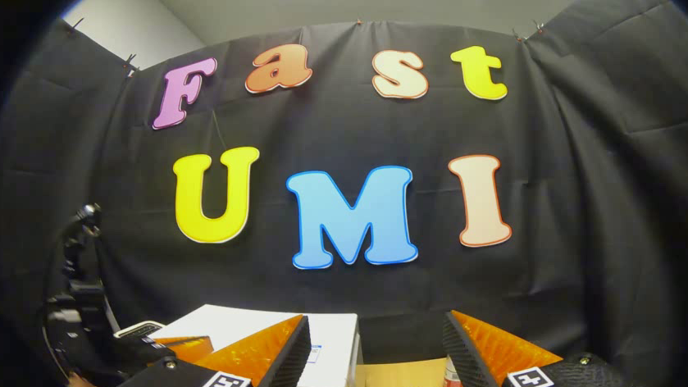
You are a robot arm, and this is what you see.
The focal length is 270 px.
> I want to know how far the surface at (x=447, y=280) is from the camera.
It's about 0.649 metres away.
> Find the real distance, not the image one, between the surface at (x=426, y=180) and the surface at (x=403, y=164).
Somewhere around 0.082 metres.
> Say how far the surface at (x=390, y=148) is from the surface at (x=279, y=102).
Estimated: 0.371 metres.
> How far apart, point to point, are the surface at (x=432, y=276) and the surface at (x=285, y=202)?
It comes to 0.465 metres.
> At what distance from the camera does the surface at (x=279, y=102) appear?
It's 0.735 metres away.
